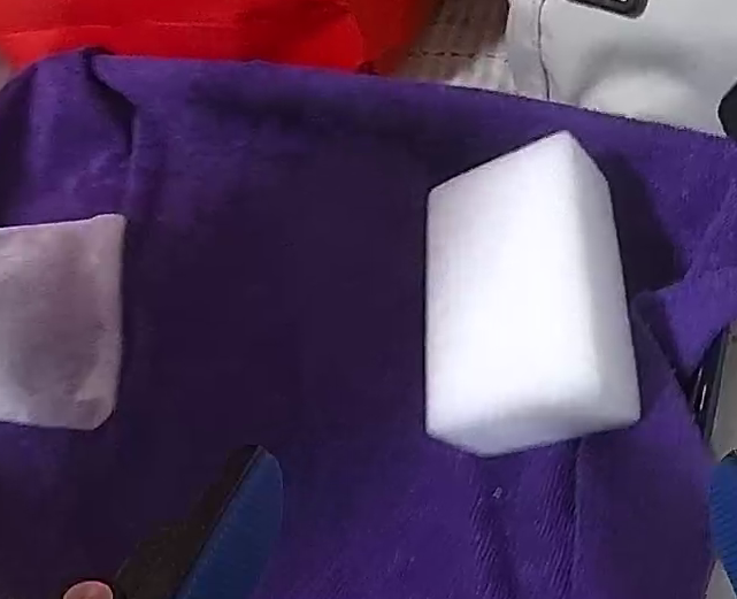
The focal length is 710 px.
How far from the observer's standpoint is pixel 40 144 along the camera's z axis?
1.035 feet

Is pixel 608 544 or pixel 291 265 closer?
pixel 608 544

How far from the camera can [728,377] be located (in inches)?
7.57

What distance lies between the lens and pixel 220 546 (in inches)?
3.59

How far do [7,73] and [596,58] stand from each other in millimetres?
337

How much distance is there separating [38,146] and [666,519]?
312mm

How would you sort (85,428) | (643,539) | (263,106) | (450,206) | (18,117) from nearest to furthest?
(643,539) < (450,206) < (85,428) < (263,106) < (18,117)

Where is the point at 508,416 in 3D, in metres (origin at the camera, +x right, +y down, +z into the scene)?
(0.034, 0.029, 0.172)

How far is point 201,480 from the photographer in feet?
0.73

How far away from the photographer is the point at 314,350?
0.23m

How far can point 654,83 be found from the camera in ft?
0.64

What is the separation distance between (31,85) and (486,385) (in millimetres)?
276

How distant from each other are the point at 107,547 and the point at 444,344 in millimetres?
136

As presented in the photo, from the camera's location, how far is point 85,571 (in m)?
0.22

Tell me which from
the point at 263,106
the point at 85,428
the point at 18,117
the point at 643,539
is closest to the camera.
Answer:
the point at 643,539

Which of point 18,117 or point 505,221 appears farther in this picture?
point 18,117

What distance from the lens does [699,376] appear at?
169 mm

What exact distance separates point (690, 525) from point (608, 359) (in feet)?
0.15

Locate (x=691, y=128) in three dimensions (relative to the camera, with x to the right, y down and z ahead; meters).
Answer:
(0.099, -0.053, 0.198)

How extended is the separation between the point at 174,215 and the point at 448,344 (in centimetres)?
14.5

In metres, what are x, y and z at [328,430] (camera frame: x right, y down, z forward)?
(-0.013, 0.041, 0.219)

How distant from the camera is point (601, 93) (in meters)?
0.21
